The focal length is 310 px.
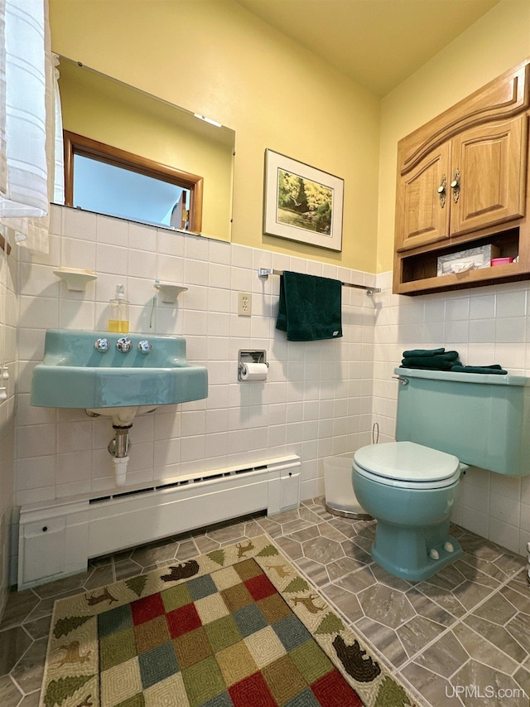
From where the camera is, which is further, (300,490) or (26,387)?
(300,490)

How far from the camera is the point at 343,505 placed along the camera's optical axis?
163 cm

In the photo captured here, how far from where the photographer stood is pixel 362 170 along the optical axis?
1900mm

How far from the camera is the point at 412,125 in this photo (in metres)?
1.77

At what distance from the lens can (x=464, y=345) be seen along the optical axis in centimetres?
152

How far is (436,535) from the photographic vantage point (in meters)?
1.27

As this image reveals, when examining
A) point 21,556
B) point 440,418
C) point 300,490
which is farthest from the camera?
point 300,490

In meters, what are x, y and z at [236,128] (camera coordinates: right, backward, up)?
(-0.14, -1.48, 1.09)

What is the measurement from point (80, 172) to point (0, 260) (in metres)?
0.55

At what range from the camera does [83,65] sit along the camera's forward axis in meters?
1.17

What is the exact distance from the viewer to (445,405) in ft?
4.56

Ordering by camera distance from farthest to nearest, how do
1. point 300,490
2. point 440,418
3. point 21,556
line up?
point 300,490 → point 440,418 → point 21,556

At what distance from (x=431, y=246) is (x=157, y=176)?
132 centimetres

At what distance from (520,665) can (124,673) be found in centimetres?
106

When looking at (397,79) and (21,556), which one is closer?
(21,556)

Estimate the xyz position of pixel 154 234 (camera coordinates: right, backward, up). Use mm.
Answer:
(-471, -1305, 508)

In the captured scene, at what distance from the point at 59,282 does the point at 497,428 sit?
179 cm

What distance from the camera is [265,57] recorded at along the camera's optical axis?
60.7 inches

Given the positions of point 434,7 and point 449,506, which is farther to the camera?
point 434,7

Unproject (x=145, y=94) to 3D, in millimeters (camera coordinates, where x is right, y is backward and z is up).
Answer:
(-500, -1279, 1079)

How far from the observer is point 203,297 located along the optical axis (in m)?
1.41

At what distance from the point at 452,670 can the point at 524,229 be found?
147 centimetres

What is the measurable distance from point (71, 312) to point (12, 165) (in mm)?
565
